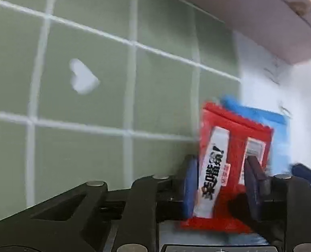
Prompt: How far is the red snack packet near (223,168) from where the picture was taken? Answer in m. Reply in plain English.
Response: The distance between the lens and the red snack packet near (223,168) is 0.15 metres.

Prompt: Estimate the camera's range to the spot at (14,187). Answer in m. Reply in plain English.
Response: Measured from the camera, the spot at (14,187) is 0.11 metres away.

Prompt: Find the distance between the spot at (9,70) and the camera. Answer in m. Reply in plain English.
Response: Relative to the camera, the spot at (9,70) sits at a depth of 0.12 metres.

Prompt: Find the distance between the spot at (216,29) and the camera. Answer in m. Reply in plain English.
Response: The estimated depth of the spot at (216,29) from the camera is 0.21 metres.

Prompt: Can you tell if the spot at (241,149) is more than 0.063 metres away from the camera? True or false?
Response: True

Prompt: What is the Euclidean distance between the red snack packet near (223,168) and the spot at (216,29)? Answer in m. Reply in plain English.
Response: The Euclidean distance from the red snack packet near (223,168) to the spot at (216,29) measures 0.11 metres.

